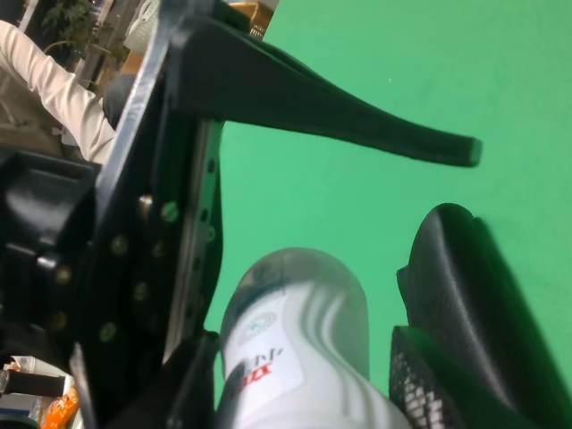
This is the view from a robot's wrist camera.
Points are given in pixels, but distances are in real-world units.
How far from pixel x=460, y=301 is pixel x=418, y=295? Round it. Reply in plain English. Roughly 3 cm.
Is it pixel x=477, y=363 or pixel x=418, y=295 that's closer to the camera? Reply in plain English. The closer one is pixel x=477, y=363.
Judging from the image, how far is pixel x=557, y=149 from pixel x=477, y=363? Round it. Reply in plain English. It comes to 14 cm.
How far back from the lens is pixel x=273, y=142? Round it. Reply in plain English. The depth is 59 cm.
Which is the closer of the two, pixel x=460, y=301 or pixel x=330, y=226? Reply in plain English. Pixel x=460, y=301 is nearer the lens.
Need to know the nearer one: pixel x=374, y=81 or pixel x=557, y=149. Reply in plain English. Pixel x=557, y=149, I think.
